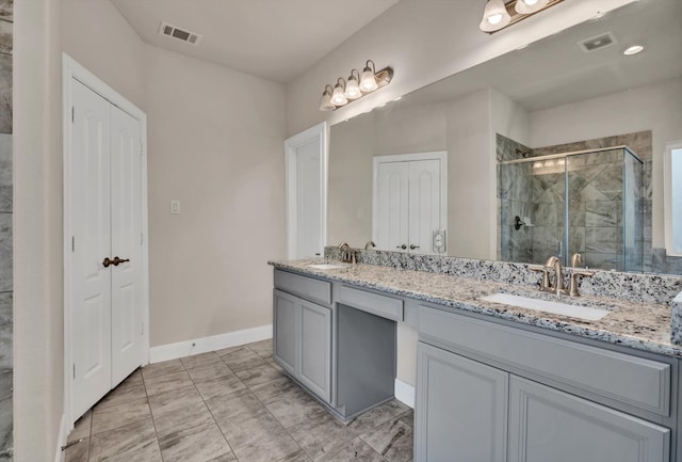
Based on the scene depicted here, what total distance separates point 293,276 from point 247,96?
2029 mm

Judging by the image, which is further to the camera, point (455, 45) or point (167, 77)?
point (167, 77)

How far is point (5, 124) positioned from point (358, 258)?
202cm

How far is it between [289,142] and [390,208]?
164 centimetres

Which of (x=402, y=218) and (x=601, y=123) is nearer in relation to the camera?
(x=601, y=123)

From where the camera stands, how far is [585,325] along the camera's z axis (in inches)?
36.4

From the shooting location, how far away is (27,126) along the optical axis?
110 cm

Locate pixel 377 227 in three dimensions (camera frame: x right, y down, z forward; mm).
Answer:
(265, -23, 2379)

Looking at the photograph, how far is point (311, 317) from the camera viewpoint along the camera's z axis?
82.4 inches

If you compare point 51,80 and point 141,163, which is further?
point 141,163

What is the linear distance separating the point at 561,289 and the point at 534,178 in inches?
20.8

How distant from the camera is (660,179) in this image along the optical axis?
1217 millimetres

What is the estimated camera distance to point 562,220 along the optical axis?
1.47m

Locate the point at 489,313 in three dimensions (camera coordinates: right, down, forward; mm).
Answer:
(502, 277, 1115)

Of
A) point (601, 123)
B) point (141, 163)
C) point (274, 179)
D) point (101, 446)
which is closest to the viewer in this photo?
point (601, 123)

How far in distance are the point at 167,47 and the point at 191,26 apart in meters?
0.45

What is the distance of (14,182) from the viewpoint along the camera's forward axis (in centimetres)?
107

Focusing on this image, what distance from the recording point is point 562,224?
4.82 ft

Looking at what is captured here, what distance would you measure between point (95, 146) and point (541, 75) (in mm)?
2612

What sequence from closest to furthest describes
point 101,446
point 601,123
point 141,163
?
point 601,123 → point 101,446 → point 141,163

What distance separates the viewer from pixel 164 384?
2.43 metres

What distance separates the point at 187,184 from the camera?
2.96 meters

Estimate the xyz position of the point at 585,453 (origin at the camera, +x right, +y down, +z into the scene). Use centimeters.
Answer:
(68, 62, 92)
